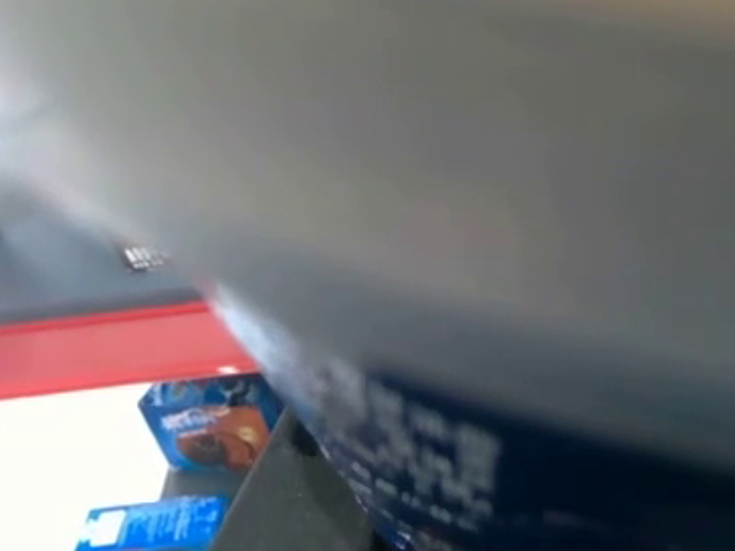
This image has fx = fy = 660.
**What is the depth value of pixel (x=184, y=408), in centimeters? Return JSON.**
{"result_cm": 62.9}

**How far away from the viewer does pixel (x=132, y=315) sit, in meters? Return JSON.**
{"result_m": 0.342}

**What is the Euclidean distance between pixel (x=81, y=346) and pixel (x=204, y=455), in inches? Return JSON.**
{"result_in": 14.0}

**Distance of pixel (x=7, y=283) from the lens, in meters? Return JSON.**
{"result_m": 0.367}

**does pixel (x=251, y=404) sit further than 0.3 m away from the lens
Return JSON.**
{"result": true}

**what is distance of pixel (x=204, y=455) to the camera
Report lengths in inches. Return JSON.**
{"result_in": 26.6}

